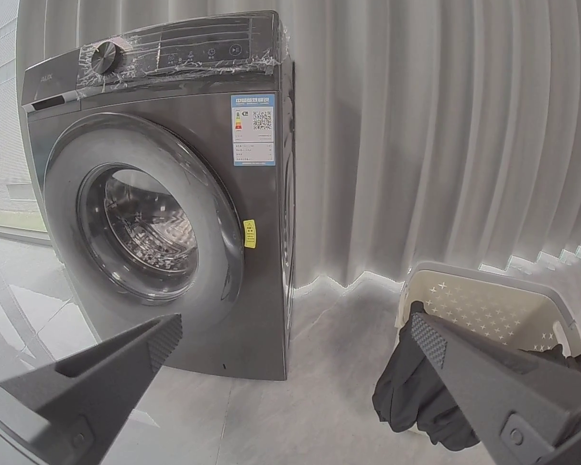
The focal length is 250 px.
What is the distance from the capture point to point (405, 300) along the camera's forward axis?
456mm

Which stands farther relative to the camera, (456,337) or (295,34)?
(295,34)

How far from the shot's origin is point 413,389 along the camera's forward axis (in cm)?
35.6

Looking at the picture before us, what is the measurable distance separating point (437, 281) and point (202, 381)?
686 mm

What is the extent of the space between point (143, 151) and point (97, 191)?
20.1cm

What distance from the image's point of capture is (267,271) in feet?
1.538

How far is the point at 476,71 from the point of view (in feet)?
1.965

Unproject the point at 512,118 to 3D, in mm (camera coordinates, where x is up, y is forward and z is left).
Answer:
(396, 669, -841)

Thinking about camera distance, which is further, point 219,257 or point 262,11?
point 219,257

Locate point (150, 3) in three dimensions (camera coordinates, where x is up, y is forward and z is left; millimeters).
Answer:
(768, 565, 502)

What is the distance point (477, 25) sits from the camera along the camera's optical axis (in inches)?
20.46

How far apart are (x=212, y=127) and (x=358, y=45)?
57.6 cm

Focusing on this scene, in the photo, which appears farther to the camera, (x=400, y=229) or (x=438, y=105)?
(x=400, y=229)

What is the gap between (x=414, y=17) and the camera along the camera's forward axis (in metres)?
0.562

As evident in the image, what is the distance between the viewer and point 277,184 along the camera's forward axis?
0.392 m

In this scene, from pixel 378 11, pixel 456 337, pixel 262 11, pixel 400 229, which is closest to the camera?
pixel 456 337

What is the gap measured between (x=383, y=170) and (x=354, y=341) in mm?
609

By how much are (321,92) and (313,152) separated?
0.202 meters

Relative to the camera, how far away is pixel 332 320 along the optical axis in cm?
87.0

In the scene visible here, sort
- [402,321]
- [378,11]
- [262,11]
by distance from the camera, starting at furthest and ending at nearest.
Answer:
1. [378,11]
2. [402,321]
3. [262,11]

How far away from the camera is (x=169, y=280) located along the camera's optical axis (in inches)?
21.35

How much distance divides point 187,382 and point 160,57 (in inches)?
31.08

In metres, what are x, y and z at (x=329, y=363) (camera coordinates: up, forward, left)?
(-0.399, 0.716, -0.113)
